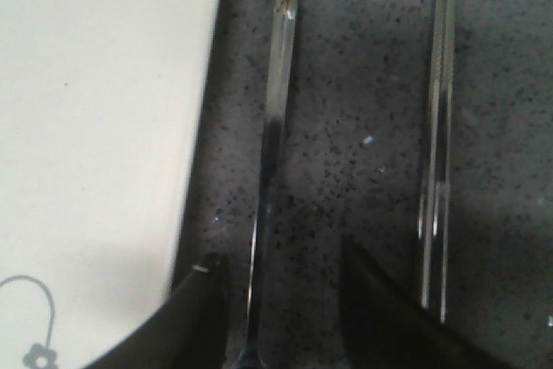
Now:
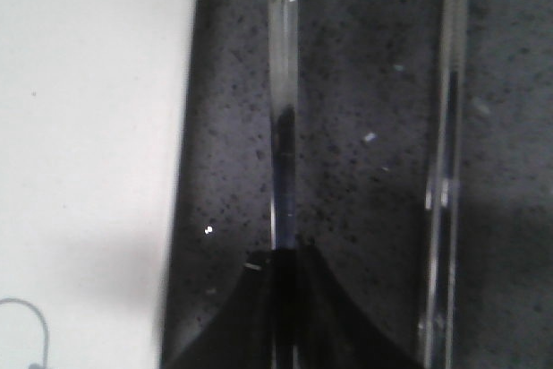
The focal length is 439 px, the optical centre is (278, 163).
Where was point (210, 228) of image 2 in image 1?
[217, 219]
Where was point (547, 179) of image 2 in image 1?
[531, 187]
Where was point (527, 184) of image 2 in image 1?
[513, 191]
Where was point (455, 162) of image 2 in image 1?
[446, 167]
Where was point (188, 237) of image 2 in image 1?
[196, 226]
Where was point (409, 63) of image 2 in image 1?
[404, 75]
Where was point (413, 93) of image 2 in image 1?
[408, 102]
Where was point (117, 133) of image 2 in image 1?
[134, 124]
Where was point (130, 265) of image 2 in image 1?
[135, 251]
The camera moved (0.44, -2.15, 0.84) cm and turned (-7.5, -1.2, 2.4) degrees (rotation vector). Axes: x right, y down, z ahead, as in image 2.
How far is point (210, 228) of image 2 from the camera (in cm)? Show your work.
Same point in image 1: (217, 219)
Lens distortion: small
Corrected for the turn = (217, 219) rotated by (7.5, 1.2, -2.4) degrees = (228, 163)
Disparity in y = 163 - 228 = -65 px
Pixels from centre = 163 - 163 = 0 px
Depth = (focal length × move down - pixels from centre × move ahead) / disparity = (439 × (-2.15) - 0 × 0.84) / (-65) = (-943.85 - 0) / (-65) = -943.85 / (-65) = 14.5 cm
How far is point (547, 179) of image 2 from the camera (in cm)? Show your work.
Same point in image 1: (531, 187)
Lens distortion: small
Corrected for the turn = (531, 187) rotated by (7.5, 1.2, -2.4) degrees = (544, 118)
Disparity in y = 118 - 179 = -61 px
Pixels from centre = 118 - 163 = -45 px
Depth = (focal length × move down - pixels from centre × move ahead) / disparity = (439 × (-2.15) - (-45) × 0.84) / (-61) = (-943.85 - (-37.8)) / (-61) = -906.05 / (-61) = 14.9 cm
